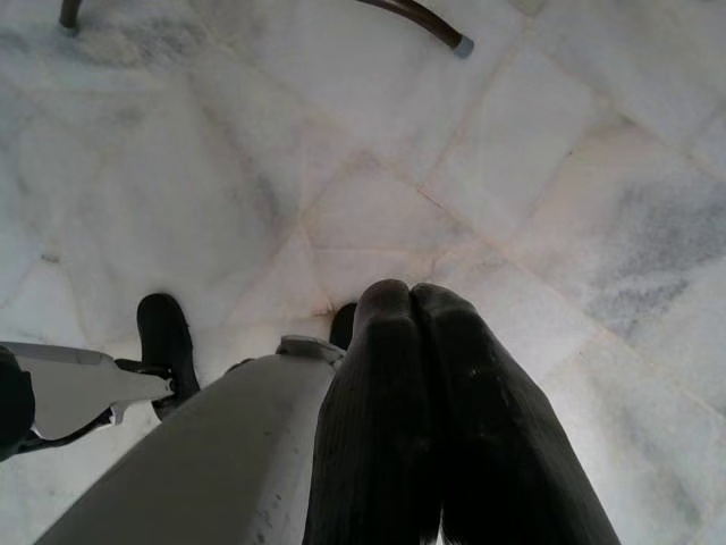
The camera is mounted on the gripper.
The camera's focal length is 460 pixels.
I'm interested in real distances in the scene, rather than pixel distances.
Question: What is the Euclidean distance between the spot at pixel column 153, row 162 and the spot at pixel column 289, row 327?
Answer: 333 mm

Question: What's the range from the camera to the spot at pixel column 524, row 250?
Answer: 636 mm

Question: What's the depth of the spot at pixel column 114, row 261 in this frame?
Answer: 702 mm

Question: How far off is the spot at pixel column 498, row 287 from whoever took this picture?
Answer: 636 mm

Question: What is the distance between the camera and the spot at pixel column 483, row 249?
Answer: 641 mm

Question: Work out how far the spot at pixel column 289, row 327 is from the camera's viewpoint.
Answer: 664 mm

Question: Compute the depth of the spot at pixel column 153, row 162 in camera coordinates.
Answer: 702 mm

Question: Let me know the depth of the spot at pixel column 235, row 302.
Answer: 676 mm

